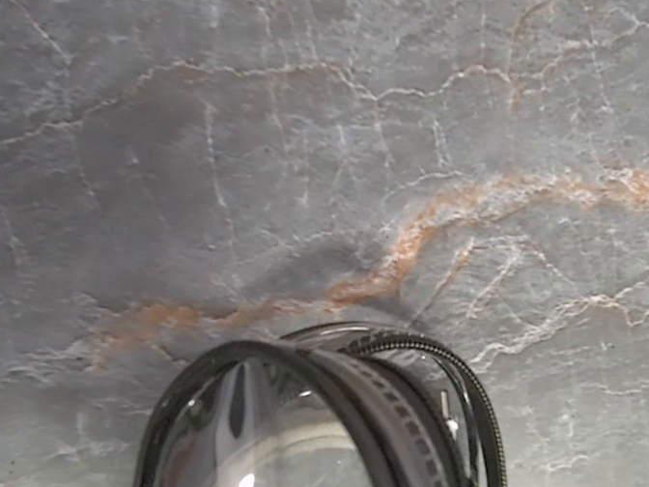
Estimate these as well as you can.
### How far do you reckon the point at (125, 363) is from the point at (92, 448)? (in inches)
0.8 inches

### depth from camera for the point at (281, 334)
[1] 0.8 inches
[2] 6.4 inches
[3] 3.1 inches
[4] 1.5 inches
2

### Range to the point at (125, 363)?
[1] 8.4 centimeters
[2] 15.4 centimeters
2

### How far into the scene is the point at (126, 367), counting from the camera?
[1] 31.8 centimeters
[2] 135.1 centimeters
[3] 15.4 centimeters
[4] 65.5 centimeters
3

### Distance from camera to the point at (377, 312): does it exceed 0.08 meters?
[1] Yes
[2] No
1

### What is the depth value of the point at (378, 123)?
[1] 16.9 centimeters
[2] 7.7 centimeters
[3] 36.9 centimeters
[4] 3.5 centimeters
1

